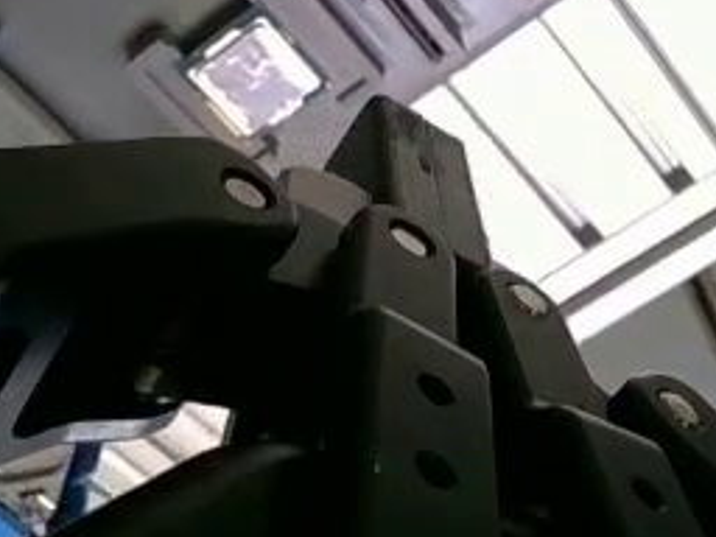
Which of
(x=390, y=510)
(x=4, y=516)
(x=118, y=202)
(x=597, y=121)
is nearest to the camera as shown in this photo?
(x=390, y=510)

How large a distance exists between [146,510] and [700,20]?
335 mm

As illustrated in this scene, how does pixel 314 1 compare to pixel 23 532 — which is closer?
pixel 23 532

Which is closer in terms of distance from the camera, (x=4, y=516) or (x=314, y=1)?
(x=4, y=516)

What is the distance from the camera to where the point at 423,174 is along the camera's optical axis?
143mm

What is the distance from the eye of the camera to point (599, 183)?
40.5 cm

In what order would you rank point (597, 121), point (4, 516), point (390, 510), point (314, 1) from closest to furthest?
point (390, 510), point (4, 516), point (314, 1), point (597, 121)

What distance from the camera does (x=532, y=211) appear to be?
41.1 centimetres

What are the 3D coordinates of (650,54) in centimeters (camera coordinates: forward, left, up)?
(37.5, -10.0, 7.3)

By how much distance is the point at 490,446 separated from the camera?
89 millimetres

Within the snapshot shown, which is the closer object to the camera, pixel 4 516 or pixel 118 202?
pixel 118 202

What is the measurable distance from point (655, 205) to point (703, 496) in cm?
31.9

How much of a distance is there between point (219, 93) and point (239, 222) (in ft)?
0.860

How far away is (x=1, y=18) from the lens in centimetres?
35.2

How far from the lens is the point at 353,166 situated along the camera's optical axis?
14.7cm

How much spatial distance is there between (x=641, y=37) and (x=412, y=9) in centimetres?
8.2

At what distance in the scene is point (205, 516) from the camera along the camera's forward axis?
0.078m

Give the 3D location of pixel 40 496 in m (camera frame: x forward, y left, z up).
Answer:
(0.284, 0.080, -0.058)

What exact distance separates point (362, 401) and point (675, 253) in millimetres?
359

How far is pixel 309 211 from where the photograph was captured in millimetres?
123

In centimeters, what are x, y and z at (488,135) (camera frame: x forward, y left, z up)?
(39.1, -4.6, 4.7)

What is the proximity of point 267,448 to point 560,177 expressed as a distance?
0.328m

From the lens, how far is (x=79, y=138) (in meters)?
0.378
